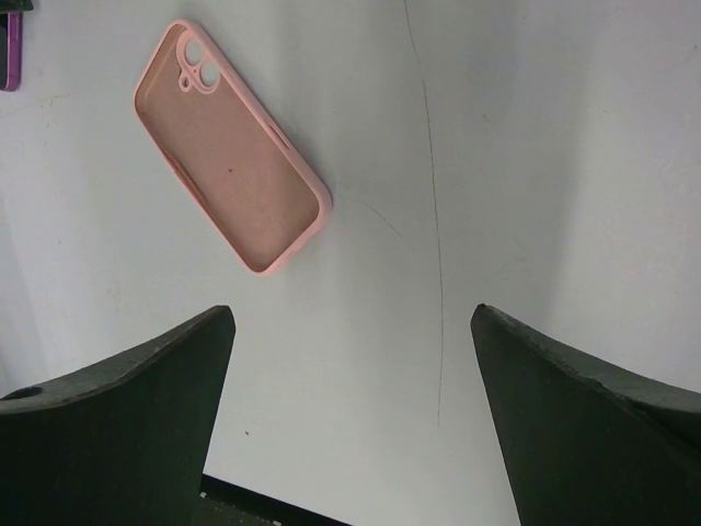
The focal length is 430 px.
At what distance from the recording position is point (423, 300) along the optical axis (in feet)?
0.776

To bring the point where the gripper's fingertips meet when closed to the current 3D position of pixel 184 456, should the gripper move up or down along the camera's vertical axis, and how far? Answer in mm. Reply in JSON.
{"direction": "down", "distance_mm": 31}

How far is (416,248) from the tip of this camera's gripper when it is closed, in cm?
9.2

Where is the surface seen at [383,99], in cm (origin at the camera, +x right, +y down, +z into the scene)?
(1.5, -8.6, 22.0)

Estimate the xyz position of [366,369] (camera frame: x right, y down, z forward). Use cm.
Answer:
(0.7, 6.4, 26.4)

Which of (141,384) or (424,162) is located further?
(424,162)

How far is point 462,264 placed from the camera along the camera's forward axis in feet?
0.728

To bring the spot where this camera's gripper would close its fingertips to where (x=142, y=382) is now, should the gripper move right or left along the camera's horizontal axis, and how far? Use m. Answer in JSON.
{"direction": "left", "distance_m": 0.042}

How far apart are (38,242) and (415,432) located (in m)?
0.375

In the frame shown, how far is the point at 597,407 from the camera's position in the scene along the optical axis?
0.072 meters

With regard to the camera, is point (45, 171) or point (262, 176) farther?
point (45, 171)

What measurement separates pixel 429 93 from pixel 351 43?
0.167 feet

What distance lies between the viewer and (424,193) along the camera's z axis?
22.2 centimetres

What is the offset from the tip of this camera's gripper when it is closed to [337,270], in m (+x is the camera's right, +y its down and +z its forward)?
(-0.009, -0.015, 0.106)

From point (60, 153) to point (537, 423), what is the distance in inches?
15.74

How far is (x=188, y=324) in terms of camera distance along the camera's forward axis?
0.122 m

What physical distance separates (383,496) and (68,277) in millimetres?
328

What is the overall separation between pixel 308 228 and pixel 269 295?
0.198 feet

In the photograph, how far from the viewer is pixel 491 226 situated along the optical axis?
211mm

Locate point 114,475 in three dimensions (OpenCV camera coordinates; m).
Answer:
(-0.044, 0.038, 0.077)

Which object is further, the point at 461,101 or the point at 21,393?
the point at 461,101

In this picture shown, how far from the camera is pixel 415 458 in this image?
26.3 cm

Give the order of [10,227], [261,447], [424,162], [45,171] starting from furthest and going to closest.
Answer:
[10,227], [45,171], [261,447], [424,162]

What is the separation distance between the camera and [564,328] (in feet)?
0.679

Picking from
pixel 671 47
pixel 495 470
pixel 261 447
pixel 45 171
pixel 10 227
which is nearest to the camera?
pixel 671 47

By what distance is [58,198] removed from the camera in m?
0.363

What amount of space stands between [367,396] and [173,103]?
0.752ft
